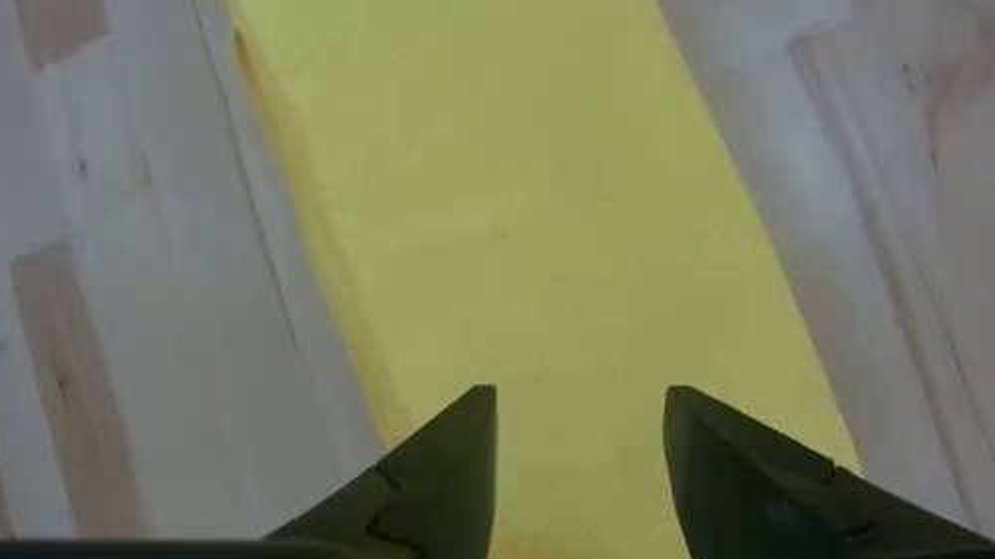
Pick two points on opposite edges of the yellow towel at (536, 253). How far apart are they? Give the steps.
Real size ≈ 14.9 cm
Edges: (342, 331), (735, 174)
Size in the image = √((735 - 342)² + (331 - 174)²) = 423 px
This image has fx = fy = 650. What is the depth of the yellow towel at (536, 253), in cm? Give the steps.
Depth = focal length · real size / size in the image = 650 · 14.9 / 423 = 22.9 cm
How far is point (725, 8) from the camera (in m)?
0.20
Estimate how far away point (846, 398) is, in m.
0.20
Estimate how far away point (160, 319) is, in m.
0.27
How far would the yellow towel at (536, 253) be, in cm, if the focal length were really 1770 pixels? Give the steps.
Depth = focal length · real size / size in the image = 1770 · 14.9 / 423 = 62.3 cm
